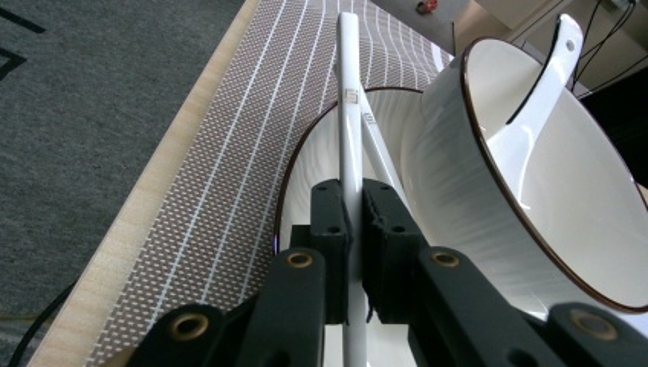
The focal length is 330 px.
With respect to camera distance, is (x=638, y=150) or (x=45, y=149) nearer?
(x=45, y=149)

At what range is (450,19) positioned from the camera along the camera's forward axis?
201.5 cm

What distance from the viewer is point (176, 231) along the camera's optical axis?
0.120 metres

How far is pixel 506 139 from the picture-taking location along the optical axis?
15.5 centimetres

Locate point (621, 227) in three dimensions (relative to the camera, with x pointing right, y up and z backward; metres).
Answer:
(0.132, -0.019, -0.145)

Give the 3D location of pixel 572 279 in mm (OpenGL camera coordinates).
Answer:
(70, -27, -93)

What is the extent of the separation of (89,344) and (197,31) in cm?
108.4

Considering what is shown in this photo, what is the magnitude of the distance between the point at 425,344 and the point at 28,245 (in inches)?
30.84

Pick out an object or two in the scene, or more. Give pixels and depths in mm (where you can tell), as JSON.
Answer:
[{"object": "white bowl", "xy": [451, 190], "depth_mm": 108}, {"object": "white spoon", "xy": [540, 92], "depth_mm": 154}, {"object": "saucer", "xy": [306, 167]}]

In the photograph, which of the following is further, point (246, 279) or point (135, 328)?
point (246, 279)

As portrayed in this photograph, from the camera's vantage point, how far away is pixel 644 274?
12.6 cm

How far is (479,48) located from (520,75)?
0.037m

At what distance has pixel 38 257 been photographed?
0.606 m

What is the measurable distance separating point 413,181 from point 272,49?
11.9 cm

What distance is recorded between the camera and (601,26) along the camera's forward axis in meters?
1.291

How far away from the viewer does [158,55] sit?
2.959ft

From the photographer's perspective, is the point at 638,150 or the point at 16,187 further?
the point at 638,150

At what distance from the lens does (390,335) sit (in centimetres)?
11.8
